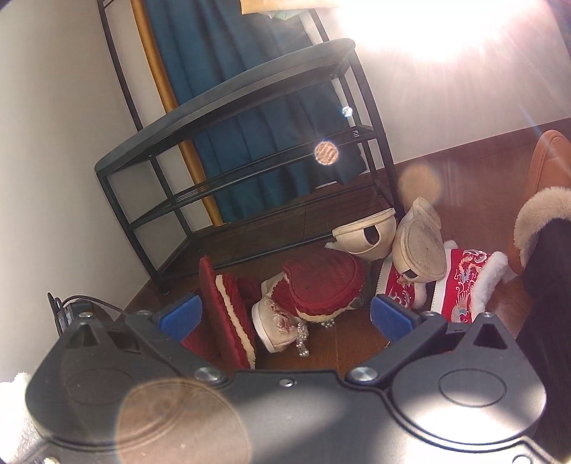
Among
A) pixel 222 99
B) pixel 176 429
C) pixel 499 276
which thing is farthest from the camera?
pixel 222 99

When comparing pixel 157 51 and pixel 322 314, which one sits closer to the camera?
pixel 322 314

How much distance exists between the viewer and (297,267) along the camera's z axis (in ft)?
1.579

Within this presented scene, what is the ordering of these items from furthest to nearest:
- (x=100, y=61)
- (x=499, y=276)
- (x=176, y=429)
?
(x=100, y=61) → (x=499, y=276) → (x=176, y=429)

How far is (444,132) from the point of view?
88.1 centimetres

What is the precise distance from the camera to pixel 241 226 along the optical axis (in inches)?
40.53

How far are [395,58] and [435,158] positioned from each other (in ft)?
1.396

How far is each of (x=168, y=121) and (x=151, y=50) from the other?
533 millimetres

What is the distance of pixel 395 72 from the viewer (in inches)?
31.71

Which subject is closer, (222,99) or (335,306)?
(335,306)

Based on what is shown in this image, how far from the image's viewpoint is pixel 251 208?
986mm

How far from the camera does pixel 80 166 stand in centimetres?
61.1

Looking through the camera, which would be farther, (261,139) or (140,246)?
(261,139)

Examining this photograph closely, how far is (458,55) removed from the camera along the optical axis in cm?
73.1

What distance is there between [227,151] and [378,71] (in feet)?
2.115

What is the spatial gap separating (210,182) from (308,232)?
453 mm

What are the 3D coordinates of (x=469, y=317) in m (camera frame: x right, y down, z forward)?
(0.248, 0.112, 0.286)

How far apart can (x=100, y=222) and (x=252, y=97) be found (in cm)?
58.1

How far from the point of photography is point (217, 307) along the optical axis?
16.73 inches

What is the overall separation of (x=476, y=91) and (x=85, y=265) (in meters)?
1.526

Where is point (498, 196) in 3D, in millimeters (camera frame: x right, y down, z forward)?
(616, -112, 587)

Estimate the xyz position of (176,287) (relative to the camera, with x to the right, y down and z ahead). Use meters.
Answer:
(-0.376, 0.177, 0.846)

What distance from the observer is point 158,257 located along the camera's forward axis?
2.900ft
